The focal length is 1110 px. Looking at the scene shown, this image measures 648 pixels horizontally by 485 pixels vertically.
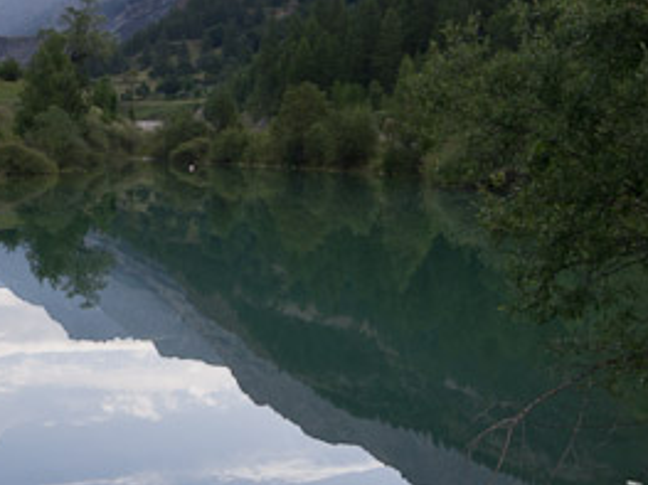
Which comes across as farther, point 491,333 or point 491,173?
point 491,333

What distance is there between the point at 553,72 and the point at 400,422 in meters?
7.86

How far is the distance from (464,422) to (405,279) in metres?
17.3

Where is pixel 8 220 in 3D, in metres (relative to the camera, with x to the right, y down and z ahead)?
(-14.25, -0.99, 48.75)

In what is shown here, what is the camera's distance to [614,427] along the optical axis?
17.6m

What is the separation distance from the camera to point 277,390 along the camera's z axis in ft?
67.8

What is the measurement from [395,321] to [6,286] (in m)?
11.1

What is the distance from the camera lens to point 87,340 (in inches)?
967

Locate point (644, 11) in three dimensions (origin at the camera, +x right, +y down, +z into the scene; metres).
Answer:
(2.97, -2.19, 11.05)

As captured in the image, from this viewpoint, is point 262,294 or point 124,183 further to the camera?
point 124,183

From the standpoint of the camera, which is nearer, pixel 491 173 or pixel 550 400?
pixel 491 173

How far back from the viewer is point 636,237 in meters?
12.2

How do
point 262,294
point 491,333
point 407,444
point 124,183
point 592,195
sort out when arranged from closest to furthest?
point 592,195 < point 407,444 < point 491,333 < point 262,294 < point 124,183

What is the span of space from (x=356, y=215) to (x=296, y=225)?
5.48 metres

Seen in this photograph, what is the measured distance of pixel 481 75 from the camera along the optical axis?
16311mm

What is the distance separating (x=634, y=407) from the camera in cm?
1931

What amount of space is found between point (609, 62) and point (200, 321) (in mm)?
17649

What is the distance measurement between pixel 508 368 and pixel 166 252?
67.4ft

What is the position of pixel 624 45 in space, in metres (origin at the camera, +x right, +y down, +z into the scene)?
(2.96, -1.98, 11.71)

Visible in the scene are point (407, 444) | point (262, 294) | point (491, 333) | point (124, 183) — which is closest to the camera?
point (407, 444)

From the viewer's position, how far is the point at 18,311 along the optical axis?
1087 inches

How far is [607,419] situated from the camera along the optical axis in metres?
18.7

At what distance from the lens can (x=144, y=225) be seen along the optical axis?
50.7 m
